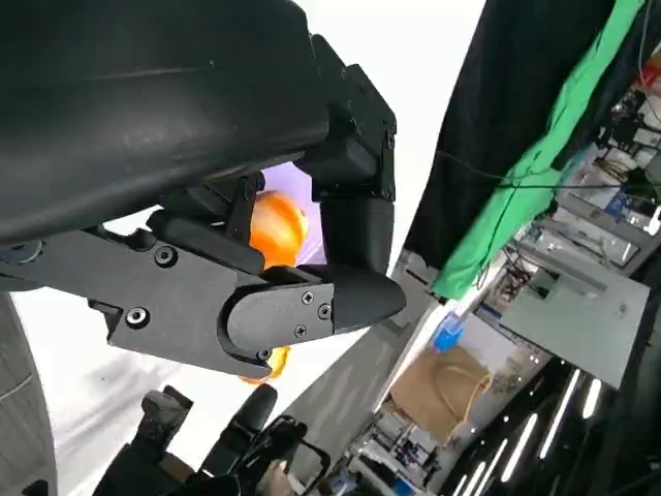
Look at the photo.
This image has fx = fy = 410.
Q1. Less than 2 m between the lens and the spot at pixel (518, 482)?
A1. nope

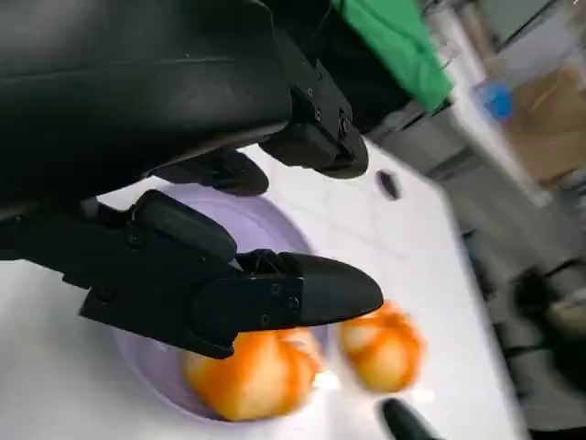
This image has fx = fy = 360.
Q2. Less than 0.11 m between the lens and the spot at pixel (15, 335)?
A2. nope

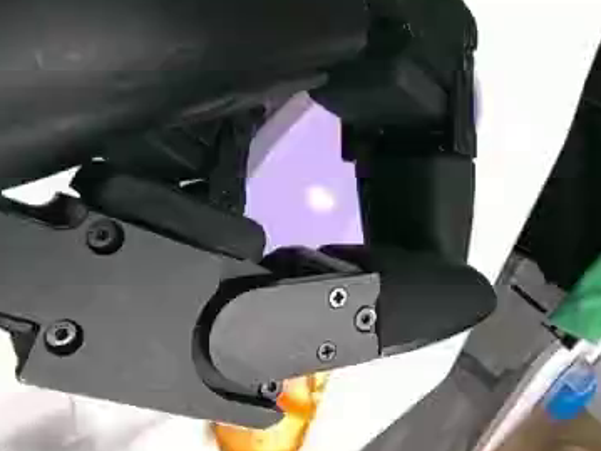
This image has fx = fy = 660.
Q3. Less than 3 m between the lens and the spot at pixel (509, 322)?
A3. yep

